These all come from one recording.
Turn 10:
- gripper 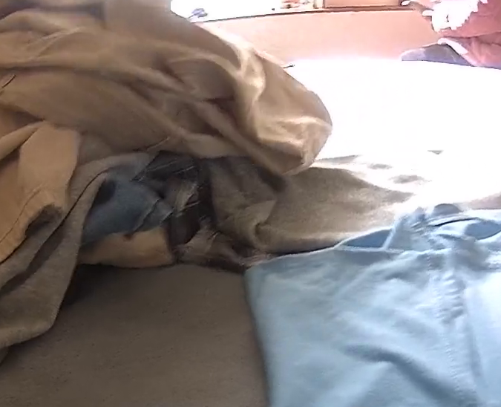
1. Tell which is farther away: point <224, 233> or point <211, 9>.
Point <211, 9>.
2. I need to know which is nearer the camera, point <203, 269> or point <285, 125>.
Point <203, 269>.
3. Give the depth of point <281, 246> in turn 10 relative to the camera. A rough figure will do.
About 439 mm.
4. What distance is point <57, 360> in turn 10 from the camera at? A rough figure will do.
About 331 mm.
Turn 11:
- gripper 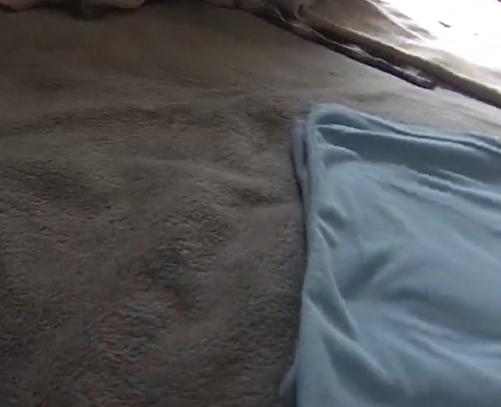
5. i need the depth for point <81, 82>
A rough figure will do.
About 330 mm.
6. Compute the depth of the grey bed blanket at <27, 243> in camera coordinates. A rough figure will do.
About 205 mm.
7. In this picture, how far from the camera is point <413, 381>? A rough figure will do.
About 189 mm.
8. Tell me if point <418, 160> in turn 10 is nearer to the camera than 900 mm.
Yes.
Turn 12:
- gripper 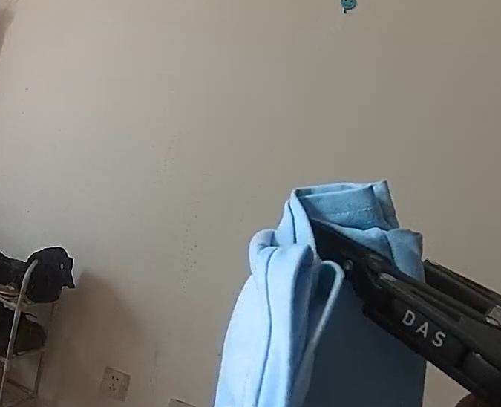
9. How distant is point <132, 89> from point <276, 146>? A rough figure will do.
About 483 mm.
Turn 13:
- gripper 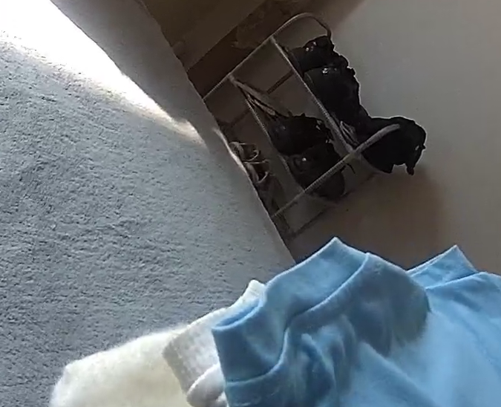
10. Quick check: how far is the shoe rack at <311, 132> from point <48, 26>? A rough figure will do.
About 1036 mm.
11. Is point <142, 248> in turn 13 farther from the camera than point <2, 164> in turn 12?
No.
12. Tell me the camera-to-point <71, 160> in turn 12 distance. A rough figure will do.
About 1669 mm.
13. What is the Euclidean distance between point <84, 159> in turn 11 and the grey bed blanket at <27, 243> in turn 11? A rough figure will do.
About 64 mm.
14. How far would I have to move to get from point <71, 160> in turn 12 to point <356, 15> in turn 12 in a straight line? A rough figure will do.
About 962 mm.
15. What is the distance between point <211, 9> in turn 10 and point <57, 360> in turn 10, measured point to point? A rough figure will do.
About 2683 mm.
